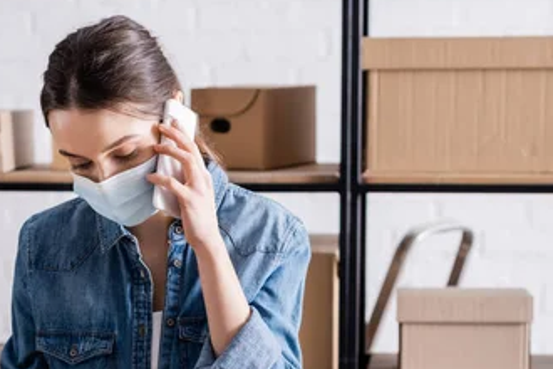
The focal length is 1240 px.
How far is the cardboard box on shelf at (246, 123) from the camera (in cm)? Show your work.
Edges: (190, 106), (316, 106)
Physical size: about 27.0 cm
Size in pixels = 316 - 190 = 126 px
Depth = focal length * physical size / size in pixels = 1240 * 27.0 / 126 = 265.7 cm
